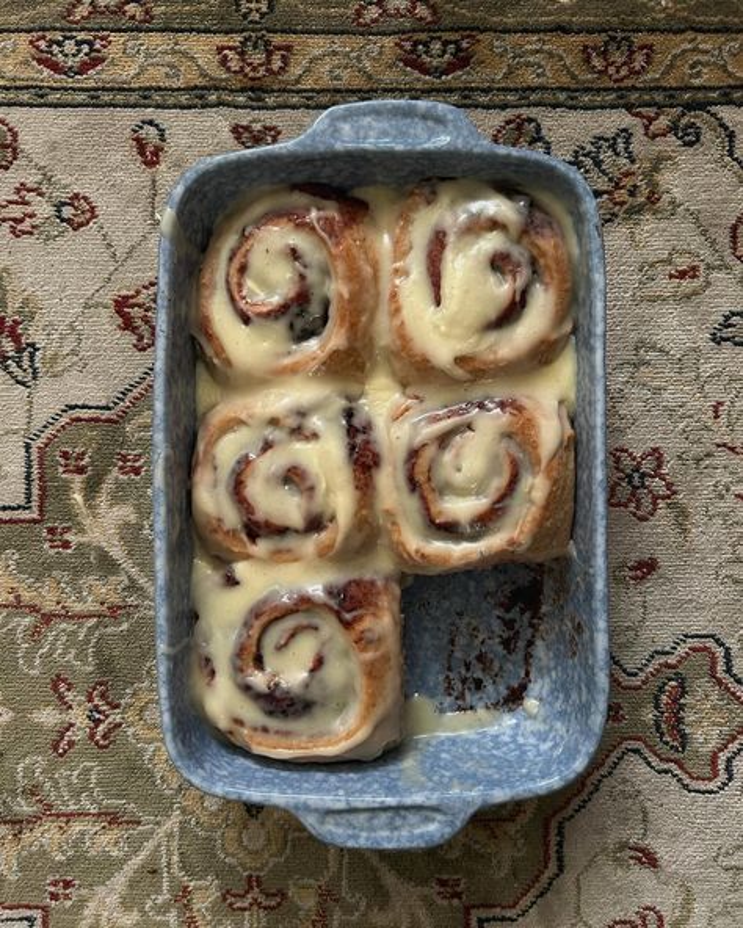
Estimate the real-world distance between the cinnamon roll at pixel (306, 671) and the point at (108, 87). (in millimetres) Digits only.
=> 303
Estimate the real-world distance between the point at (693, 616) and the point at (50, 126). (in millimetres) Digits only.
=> 395
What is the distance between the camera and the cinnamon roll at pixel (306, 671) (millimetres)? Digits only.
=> 750
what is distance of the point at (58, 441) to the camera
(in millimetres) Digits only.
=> 837
